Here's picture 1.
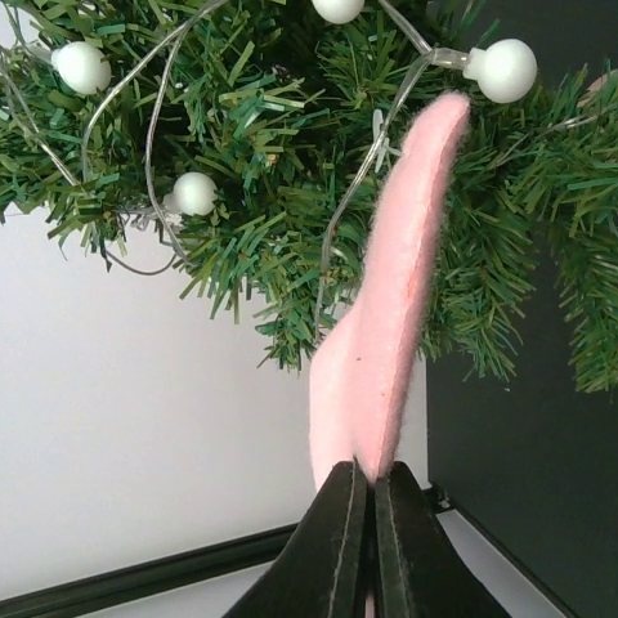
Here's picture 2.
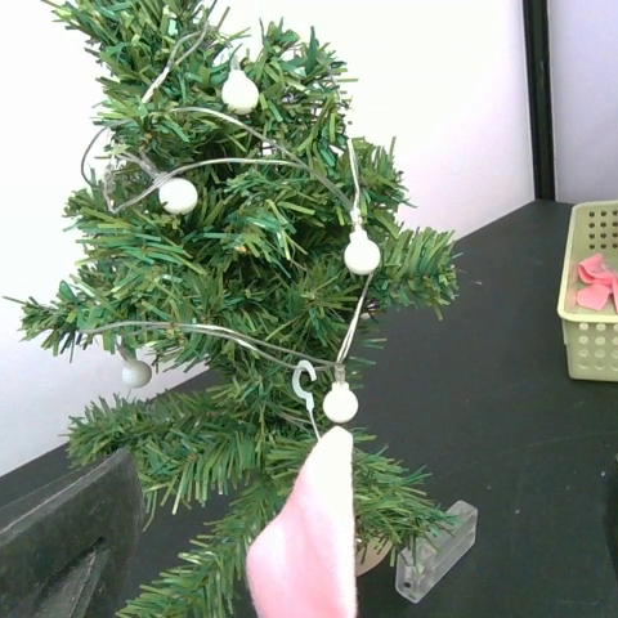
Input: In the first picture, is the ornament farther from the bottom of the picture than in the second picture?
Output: no
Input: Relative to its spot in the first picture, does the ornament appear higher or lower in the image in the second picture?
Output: higher
